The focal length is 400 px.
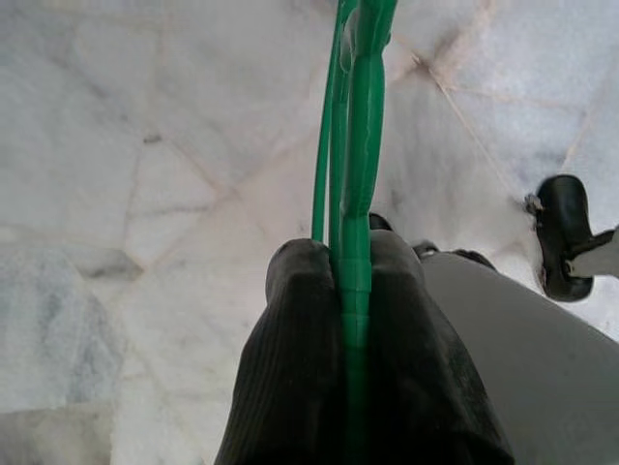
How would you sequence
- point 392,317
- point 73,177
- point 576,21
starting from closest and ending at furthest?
point 392,317 → point 576,21 → point 73,177

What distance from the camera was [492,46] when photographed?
23.11 inches

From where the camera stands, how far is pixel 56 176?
0.674m

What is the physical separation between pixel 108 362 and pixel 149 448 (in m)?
0.173

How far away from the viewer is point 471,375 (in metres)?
0.057

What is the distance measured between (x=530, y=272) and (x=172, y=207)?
591 mm

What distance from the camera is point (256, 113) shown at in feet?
2.066

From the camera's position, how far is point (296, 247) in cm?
8.1

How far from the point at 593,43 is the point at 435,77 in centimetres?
23.2

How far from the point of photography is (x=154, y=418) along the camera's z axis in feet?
2.306

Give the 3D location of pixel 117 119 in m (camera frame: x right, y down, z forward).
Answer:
(-0.329, -0.186, 0.653)

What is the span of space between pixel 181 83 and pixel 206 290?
1.132 ft

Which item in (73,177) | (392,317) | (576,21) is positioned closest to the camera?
(392,317)

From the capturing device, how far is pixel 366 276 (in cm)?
6.8

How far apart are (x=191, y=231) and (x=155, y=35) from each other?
1.064 feet

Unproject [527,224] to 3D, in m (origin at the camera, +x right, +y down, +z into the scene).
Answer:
(0.334, -0.010, 0.607)

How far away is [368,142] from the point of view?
67 mm

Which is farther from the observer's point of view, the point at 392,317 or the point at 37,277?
the point at 37,277

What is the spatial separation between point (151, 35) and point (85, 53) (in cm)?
11.9

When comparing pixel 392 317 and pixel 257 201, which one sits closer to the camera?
pixel 392 317

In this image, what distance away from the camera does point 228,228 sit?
0.654 metres

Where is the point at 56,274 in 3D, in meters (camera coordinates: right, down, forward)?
(-0.462, 0.079, 0.698)

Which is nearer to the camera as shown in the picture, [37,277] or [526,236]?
[526,236]
